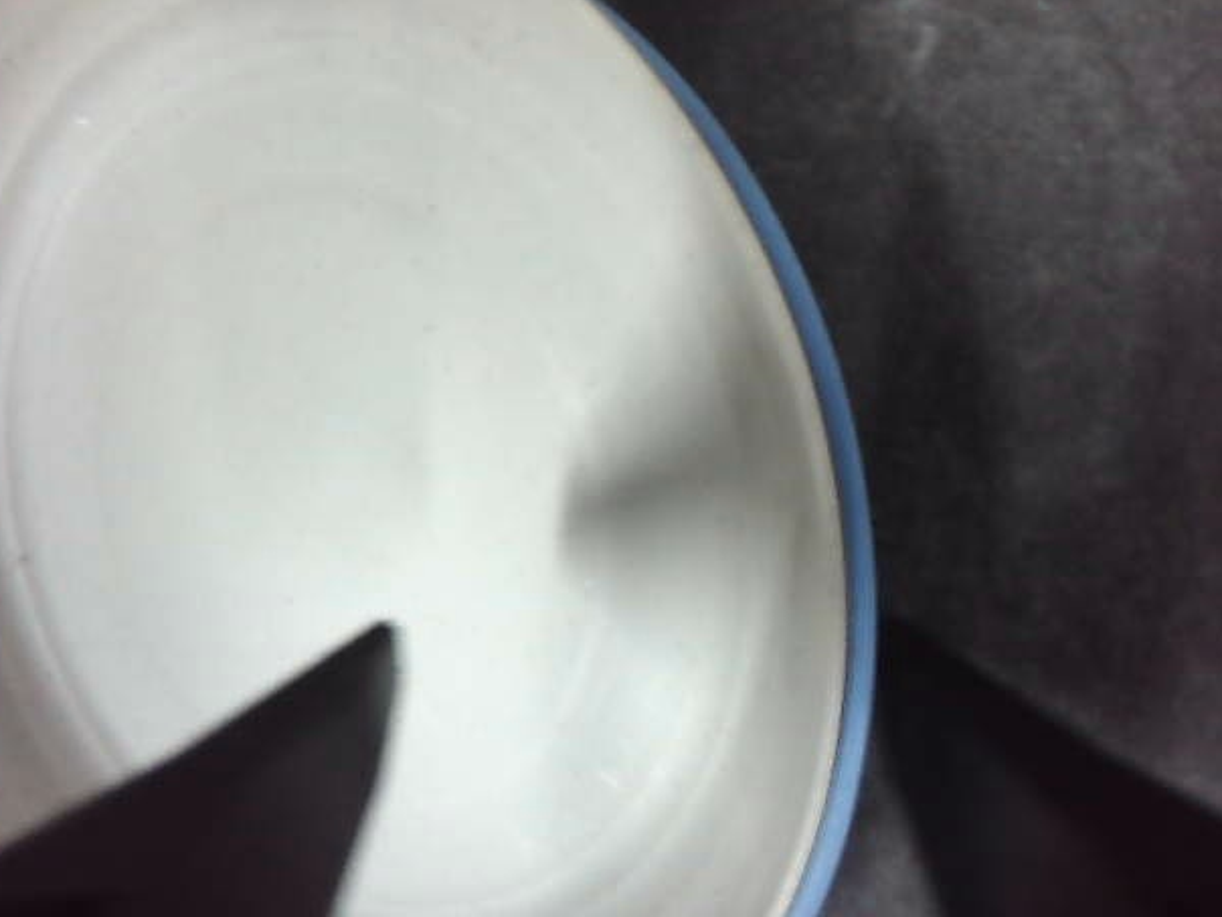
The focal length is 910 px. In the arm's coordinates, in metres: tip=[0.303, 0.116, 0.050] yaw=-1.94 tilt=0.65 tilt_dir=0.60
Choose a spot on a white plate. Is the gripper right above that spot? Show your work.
White plate: at (276, 351)
Where the gripper would land: (691, 626)
Offset right in the image ≈ -0.080 m
Offset up in the image ≈ 0.042 m
Image right, in the arm's axes = (cos(yaw), sin(yaw)) = (cos(-1.94), sin(-1.94)) = (-0.361, -0.933)
Image up, in the arm's axes = (-sin(yaw), cos(yaw)) = (0.933, -0.361)
Move = offset right × image right + offset up × image up = -0.080 × (-0.361, -0.933) + 0.042 × (0.933, -0.361) = (0.068, 0.059) m
Target = tip + move = (0.303, 0.116) + (0.068, 0.059) = (0.371, 0.175) m
Distance to move = √(0.068² + 0.059²) = 0.090 m
Lined up (within 0.02 m)? 0.090 ≥ 0.02, so no
